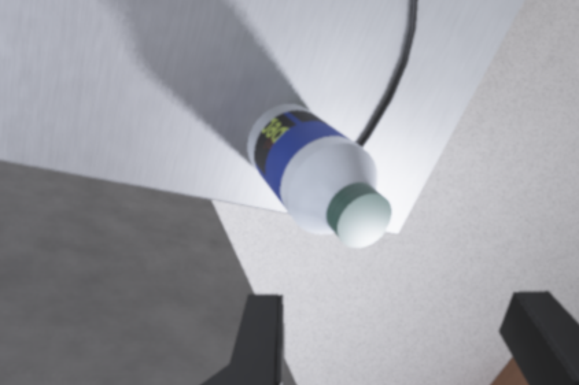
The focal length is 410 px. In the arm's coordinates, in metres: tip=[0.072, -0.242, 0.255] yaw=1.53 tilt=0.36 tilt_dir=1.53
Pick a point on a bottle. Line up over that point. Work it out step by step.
Bottle: pixel (318, 176)
Spot straight below the gripper: (218, 103)
Gap right in the image ~ 0.031 m
Gap up in the image ~ -0.017 m
Image right, in the arm's axes = (cos(yaw), sin(yaw)) = (cos(1.53), sin(1.53)) = (0.041, 0.999)
Image up, in the arm's axes = (-sin(yaw), cos(yaw)) = (-0.999, 0.041)
Move = gap right * image right + gap up * image up = 0.031 * (0.041, 0.999) + (-0.017) * (-0.999, 0.041) = (0.018, 0.030) m
Target = tip + move = (0.072, -0.242) + (0.018, 0.030) = (0.090, -0.212) m
Length of the move = sqrt(0.018**2 + 0.030**2) = 0.035 m
Lined up to begin with (within 0.02 m)? 0.035 >= 0.02, so no
